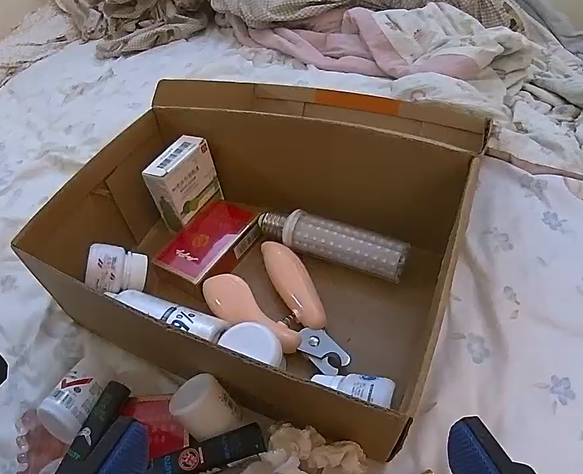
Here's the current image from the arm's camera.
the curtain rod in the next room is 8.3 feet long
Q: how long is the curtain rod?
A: 8.3 feet
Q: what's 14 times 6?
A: 84
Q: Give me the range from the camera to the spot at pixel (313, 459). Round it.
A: approximately 0.18 m
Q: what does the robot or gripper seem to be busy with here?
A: sorting small items into a cardboard box
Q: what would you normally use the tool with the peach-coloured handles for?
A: clipping nails, likely a pet's
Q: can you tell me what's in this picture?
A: an open cardboard box sits on a floral bedsheet with bottles, small boxes, a corn-style led bulb and peach-handled clippers inside, and more small items lie in front of it near the dark gripper tips.
